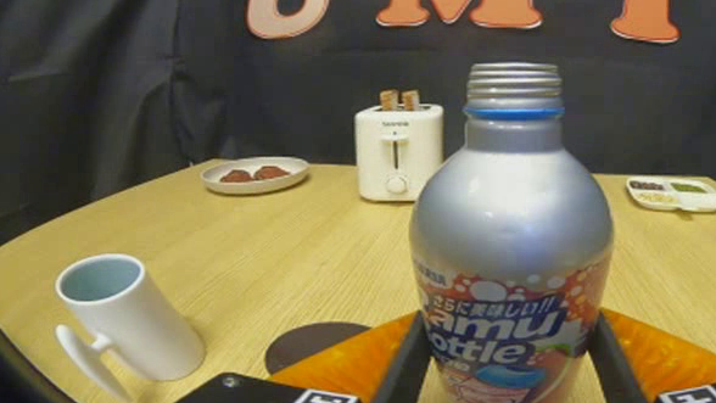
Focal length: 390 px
Camera distance of the small tray at <676, 192> (inches)? Digits only.
19.8
need distance the small tray at <676, 192> to the spot at pixel <329, 240>
I need it in inches. Digits only.
22.5
If I'm looking through this camera, how far away is the dark round coaster at <305, 342> (inches)? Digits only.
10.9
